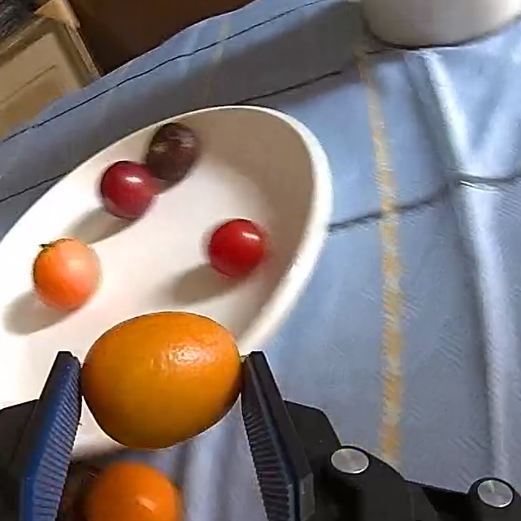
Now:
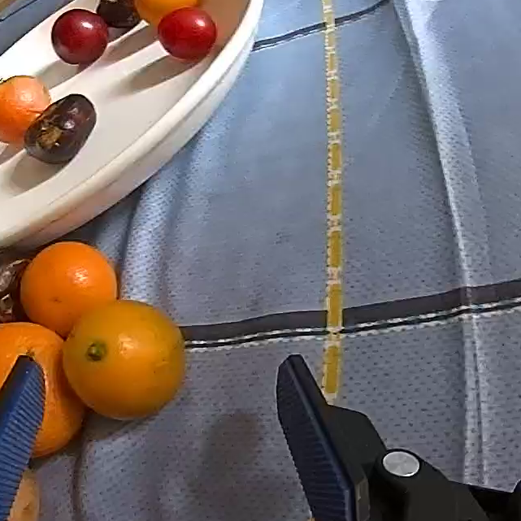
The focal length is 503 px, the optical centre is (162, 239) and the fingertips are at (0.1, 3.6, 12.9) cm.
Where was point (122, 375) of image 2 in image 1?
out of view
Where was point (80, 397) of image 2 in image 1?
out of view
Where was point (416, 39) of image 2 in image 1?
[477, 246]
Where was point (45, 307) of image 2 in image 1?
out of view
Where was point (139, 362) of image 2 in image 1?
out of view
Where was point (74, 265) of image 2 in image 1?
[139, 493]
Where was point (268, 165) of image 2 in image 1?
[324, 388]
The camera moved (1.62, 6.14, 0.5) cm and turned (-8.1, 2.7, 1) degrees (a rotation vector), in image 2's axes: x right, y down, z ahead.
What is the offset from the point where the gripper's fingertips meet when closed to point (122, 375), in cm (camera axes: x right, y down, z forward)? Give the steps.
In image 1: out of view, so can't triangulate
Depth ≈ 13.5 cm
Right of the camera ≈ -1.1 cm
Down from the camera ≈ 3.8 cm
Offset = (right, down, depth) - fingertips = (-1.1, 3.8, 13.5) - (0.1, 3.6, 12.9) = (-1.2, 0.2, 0.6) cm
Between the fingers? maybe
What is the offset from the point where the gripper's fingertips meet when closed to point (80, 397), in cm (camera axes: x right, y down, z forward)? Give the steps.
In image 1: out of view, so can't triangulate
Depth ≈ 14.5 cm
Right of the camera ≈ -2.5 cm
Down from the camera ≈ 4.8 cm
Offset = (right, down, depth) - fingertips = (-2.5, 4.8, 14.5) - (0.1, 3.6, 12.9) = (-2.6, 1.2, 1.6) cm
Between the fingers? maybe
